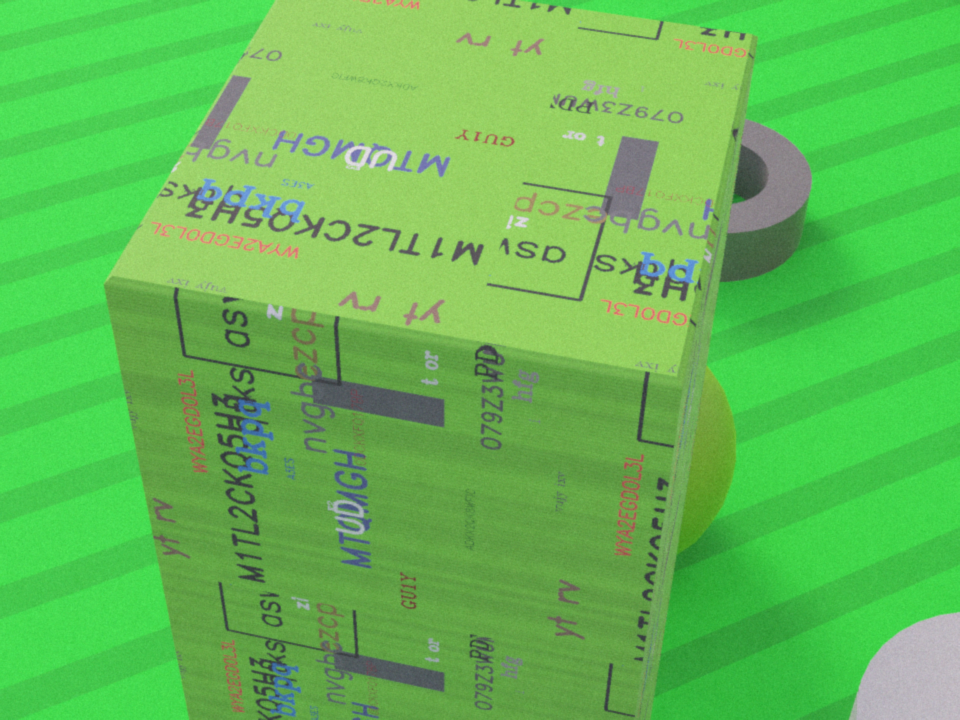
Query: Estimate the camera's range to the spot at <774, 178>.
Result: I'd estimate 0.490 m.
Query: At what distance from the camera does the spot at <481, 6> appear?
Result: It's 0.223 m away.
Query: The spot at <657, 715> is how far from the camera?
Result: It's 0.378 m away.
Query: Work out how far the spot at <56, 355> is from the spot at <320, 134>.
Result: It's about 0.277 m.
Query: Say the depth of the spot at <760, 59>.
Result: 0.567 m from the camera.
Query: Camera distance of the spot at <531, 704>?
Result: It's 0.220 m away.
Query: I'm trying to tell which is farther from the camera, the spot at <320, 134> or the spot at <56, 355>.
Result: The spot at <56, 355> is the farther one.
